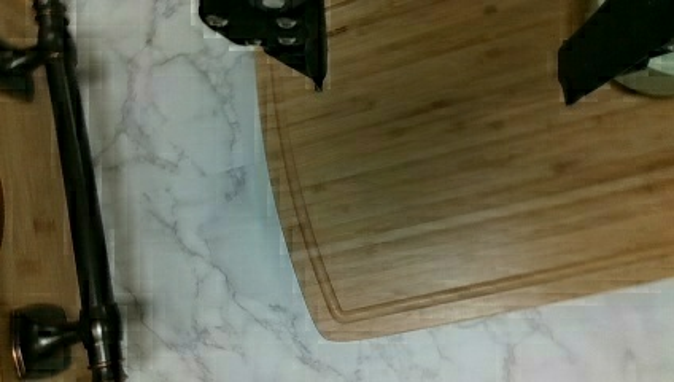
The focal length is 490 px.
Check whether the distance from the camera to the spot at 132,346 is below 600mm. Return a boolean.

True

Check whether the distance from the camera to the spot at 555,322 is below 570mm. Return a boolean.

True

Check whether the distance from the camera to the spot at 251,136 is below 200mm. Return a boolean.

False

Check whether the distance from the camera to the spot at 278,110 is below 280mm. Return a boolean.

False

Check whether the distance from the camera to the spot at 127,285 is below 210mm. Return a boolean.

False

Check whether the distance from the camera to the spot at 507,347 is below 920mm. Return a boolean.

True

